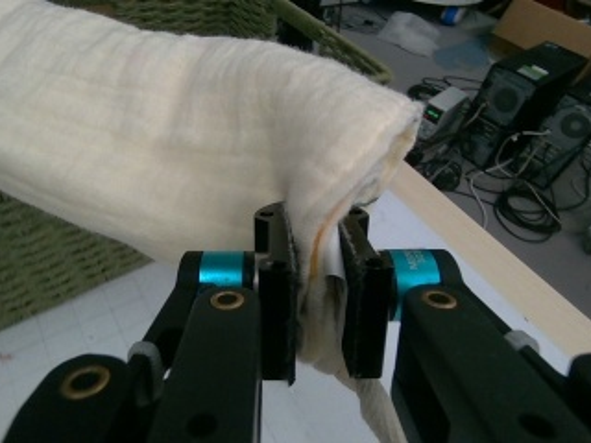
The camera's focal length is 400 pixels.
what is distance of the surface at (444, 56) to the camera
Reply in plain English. Maybe 2205 mm.
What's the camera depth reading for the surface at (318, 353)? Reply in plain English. Its depth is about 91 mm.
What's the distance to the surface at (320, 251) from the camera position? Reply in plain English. The surface at (320, 251) sits about 90 mm away.
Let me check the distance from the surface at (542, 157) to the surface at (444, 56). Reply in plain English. Around 978 mm.
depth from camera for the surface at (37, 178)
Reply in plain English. Its depth is about 121 mm.
